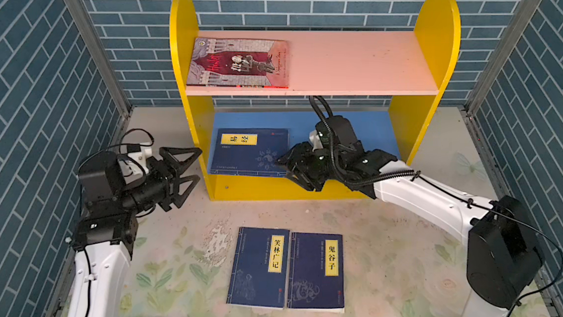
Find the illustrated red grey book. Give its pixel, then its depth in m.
(241, 63), 0.741 m
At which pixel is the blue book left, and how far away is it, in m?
(259, 266), 0.872 m
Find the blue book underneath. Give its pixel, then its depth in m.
(316, 283), 0.856 m
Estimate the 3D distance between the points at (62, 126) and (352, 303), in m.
0.84
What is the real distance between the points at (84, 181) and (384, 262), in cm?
69.3
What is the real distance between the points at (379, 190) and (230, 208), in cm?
50.3
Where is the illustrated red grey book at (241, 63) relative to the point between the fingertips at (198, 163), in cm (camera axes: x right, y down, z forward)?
9.3, -20.4, -1.8
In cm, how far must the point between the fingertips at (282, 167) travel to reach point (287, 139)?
10.6
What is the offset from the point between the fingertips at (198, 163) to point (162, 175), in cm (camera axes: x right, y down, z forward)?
-4.0, 1.5, -10.4
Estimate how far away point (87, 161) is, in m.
0.60
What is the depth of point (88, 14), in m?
1.02
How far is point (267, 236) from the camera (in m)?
0.92
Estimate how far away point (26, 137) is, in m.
0.81
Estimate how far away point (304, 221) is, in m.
0.98
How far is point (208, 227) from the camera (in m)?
0.97
